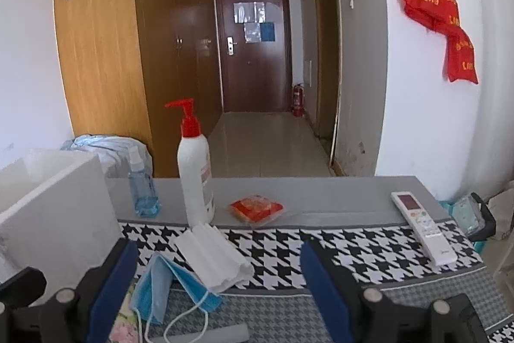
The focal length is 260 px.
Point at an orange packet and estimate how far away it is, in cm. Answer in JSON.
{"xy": [255, 209], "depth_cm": 40.8}
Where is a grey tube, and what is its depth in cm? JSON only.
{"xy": [205, 338], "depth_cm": 23.3}
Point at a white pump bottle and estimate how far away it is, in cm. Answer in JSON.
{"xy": [195, 172], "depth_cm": 37.1}
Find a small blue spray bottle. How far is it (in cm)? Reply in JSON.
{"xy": [143, 189], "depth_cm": 43.1}
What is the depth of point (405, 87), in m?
1.012
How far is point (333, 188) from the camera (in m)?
0.484
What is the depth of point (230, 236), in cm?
39.2
